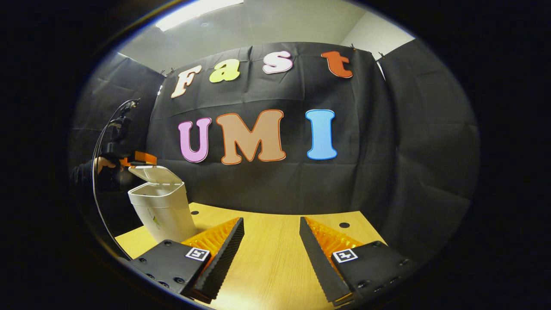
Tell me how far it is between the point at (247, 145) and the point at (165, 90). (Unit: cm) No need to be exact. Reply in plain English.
The distance separating the point at (247, 145) and the point at (165, 90) is roughly 113 cm.

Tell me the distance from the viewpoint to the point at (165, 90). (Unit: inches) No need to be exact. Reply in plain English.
From the lens, the point at (165, 90) is about 34 in away.

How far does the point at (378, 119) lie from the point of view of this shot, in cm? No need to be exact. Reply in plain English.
Along the camera's viewing axis, the point at (378, 119) is 57 cm out.

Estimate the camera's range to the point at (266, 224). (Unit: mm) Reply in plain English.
The range from the camera to the point at (266, 224) is 664 mm.

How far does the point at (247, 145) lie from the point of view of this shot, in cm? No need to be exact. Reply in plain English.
In camera coordinates, the point at (247, 145) has a depth of 74 cm.

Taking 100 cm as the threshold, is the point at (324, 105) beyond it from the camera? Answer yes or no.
no

